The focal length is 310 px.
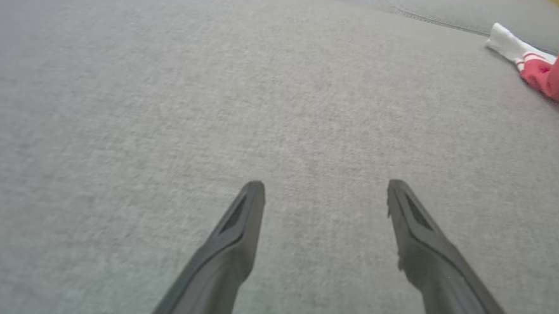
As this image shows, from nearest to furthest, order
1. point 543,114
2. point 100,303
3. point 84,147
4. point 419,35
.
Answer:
point 100,303, point 84,147, point 543,114, point 419,35

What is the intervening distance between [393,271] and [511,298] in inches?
2.08

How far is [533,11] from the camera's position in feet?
1.853

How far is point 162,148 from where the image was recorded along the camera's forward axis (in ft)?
0.505

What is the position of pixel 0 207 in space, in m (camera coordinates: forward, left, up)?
(0.130, 0.107, -0.019)

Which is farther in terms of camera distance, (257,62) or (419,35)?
(419,35)

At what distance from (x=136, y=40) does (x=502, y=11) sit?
0.644 metres

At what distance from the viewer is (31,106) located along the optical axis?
167mm

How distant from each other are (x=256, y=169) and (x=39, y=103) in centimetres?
11.4

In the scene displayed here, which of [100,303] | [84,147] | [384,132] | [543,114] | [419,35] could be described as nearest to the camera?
[100,303]

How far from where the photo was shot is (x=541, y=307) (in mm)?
114

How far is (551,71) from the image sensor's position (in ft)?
0.706

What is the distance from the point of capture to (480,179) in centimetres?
15.6

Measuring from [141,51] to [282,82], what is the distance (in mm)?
91

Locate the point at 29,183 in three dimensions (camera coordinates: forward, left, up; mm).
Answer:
(137, 101, -11)

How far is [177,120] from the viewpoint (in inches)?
6.59

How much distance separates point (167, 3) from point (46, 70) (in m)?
0.117

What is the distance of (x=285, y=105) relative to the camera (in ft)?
0.599

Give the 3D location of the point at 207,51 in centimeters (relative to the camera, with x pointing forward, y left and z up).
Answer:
(21.5, 4.7, 6.9)

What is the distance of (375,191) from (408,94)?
0.305 ft

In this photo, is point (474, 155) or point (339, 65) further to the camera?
point (339, 65)

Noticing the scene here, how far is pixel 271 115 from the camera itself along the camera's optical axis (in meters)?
0.175
